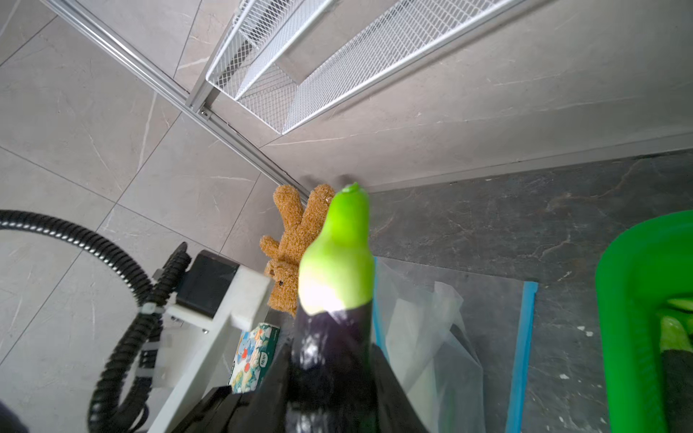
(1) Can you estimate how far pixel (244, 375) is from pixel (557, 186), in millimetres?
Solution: About 663 mm
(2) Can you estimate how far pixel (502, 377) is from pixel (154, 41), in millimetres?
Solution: About 810 mm
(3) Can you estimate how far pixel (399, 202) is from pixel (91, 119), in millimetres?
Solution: About 687 mm
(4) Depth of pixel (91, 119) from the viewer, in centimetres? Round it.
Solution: About 52 cm
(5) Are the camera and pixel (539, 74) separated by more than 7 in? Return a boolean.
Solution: True
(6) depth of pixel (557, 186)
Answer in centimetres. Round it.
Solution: About 35 cm
